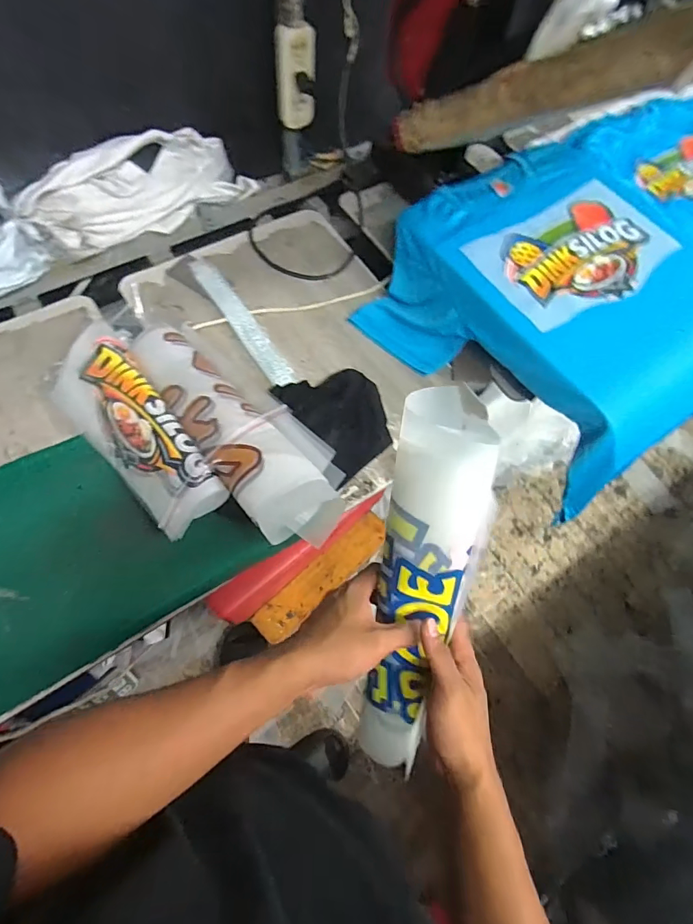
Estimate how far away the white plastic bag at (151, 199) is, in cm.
80.5
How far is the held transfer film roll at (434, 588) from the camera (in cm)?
41.4
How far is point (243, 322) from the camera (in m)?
0.774
